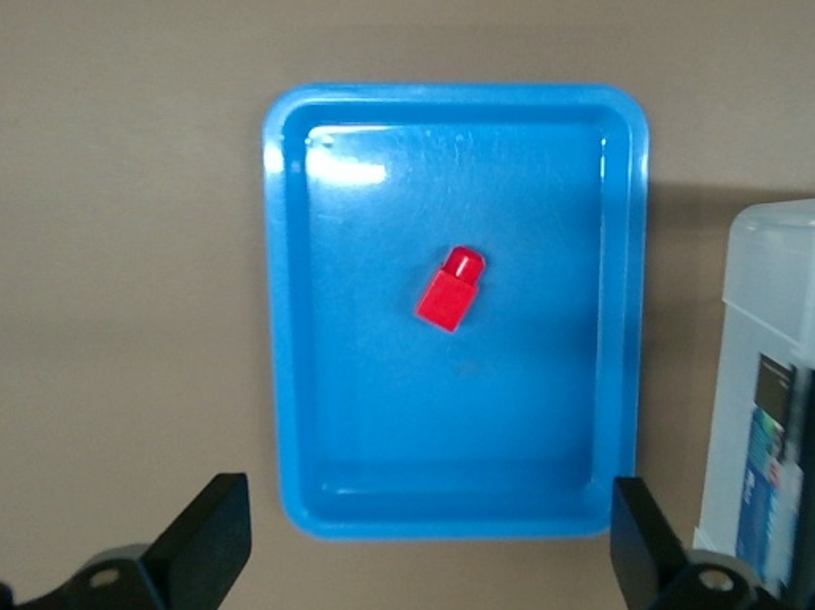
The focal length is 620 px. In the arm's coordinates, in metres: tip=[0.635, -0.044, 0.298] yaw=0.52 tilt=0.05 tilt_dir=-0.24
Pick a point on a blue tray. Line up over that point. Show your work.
Blue tray: pixel (293, 370)
Going straight down, the gripper lands at: (441, 321)
Offset right in the image ~ -0.110 m
Offset up in the image ~ -0.036 m
Image right, in the arm's axes = (cos(yaw), sin(yaw)) = (cos(0.52), sin(0.52)) = (0.868, 0.497)
Image up, in the arm's axes = (-sin(yaw), cos(yaw)) = (-0.497, 0.868)
Move = offset right * image right + offset up * image up = -0.110 * (0.868, 0.497) + (-0.036) * (-0.497, 0.868) = (-0.078, -0.086) m
Goal = tip + move = (0.635, -0.044) + (-0.078, -0.086) = (0.557, -0.130) m
Distance to move = sqrt((-0.078)**2 + (-0.086)**2) = 0.116 m
Lined up before the move (within 0.02 m)? 0.116 >= 0.02, so no
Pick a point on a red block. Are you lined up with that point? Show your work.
Red block: pixel (451, 288)
Going straight down, the gripper lands at: (441, 321)
Offset right in the image ~ 0.008 m
Offset up in the image ~ 0.023 m
Image right, in the arm's axes = (cos(yaw), sin(yaw)) = (cos(0.52), sin(0.52)) = (0.868, 0.497)
Image up, in the arm's axes = (-sin(yaw), cos(yaw)) = (-0.497, 0.868)
Move = offset right * image right + offset up * image up = 0.008 * (0.868, 0.497) + 0.023 * (-0.497, 0.868) = (-0.004, 0.024) m
Goal = tip + move = (0.635, -0.044) + (-0.004, 0.024) = (0.631, -0.020) m
Distance to move = sqrt((-0.004)**2 + 0.024**2) = 0.024 m
Lined up (within 0.02 m)? 0.024 >= 0.02, so no
